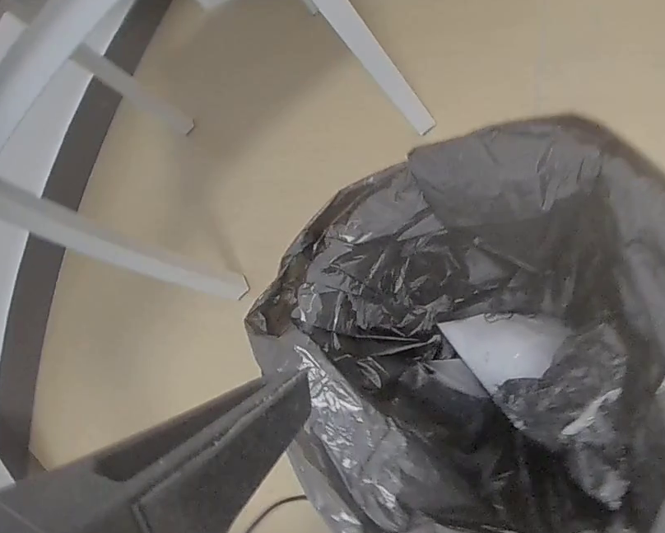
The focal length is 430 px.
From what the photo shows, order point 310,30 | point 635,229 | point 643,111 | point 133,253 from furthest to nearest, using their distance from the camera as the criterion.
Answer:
point 310,30, point 133,253, point 643,111, point 635,229

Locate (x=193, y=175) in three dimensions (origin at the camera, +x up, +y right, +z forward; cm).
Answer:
(14.7, -24.8, 76.7)

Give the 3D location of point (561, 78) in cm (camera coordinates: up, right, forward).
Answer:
(22.0, 26.4, 42.2)

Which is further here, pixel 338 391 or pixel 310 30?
pixel 310 30

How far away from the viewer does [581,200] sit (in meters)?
0.177

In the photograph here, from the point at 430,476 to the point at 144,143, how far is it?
0.896m

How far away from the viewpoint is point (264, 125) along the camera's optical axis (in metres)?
0.693

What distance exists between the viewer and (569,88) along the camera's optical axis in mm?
414

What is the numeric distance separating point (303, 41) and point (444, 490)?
71.2cm

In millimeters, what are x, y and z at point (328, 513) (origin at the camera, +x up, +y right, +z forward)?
(-123, -9, 214)

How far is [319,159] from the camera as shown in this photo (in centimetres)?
60.7

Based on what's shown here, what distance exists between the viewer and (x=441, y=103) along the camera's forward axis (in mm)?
513

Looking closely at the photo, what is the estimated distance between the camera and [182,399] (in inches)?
25.97

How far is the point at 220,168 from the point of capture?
0.729 meters

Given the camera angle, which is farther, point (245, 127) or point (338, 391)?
point (245, 127)

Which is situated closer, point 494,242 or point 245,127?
point 494,242

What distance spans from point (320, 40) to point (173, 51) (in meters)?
0.480

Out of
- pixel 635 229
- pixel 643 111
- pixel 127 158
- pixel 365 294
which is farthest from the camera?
pixel 127 158

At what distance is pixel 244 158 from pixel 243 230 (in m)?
0.123

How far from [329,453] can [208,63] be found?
0.846 metres

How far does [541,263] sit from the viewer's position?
22.7 centimetres

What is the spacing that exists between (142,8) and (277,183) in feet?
2.571

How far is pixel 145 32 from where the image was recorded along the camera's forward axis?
1.041 metres
